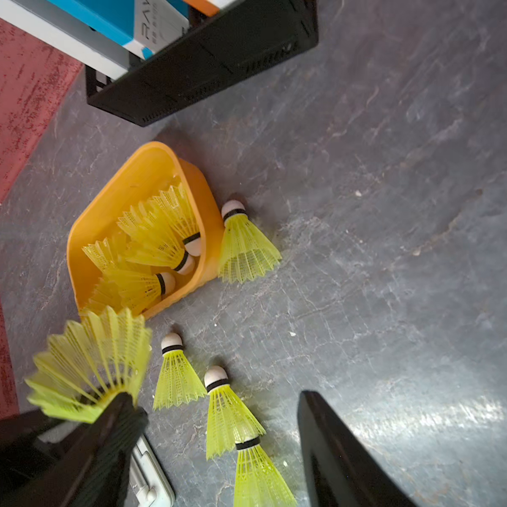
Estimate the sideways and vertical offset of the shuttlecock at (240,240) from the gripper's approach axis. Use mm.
right by 23, then down by 27

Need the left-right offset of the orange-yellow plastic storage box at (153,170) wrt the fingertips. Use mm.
left by 79

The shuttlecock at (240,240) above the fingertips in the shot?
yes

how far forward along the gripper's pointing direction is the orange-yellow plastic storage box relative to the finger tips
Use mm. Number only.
295

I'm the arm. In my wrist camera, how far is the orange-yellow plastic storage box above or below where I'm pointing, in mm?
up by 11

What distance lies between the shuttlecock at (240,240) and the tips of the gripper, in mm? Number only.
187

